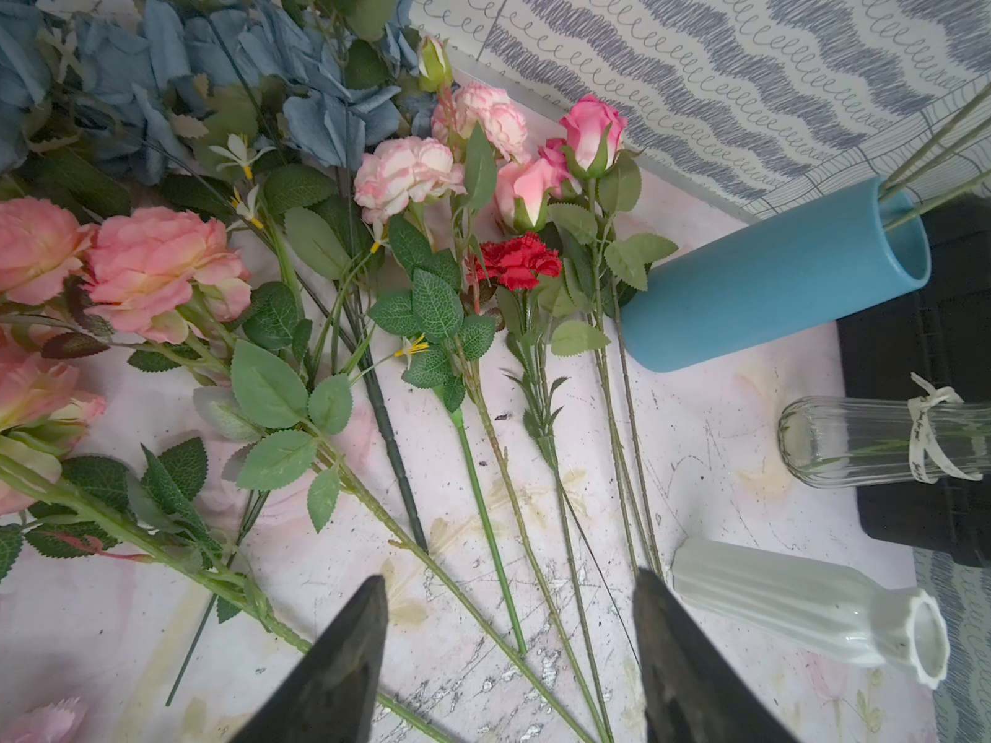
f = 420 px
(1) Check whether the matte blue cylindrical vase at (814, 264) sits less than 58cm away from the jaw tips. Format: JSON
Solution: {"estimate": true}
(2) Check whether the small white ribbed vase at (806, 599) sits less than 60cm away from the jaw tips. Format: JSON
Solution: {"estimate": true}
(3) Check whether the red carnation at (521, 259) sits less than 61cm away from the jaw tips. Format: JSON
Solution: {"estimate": true}
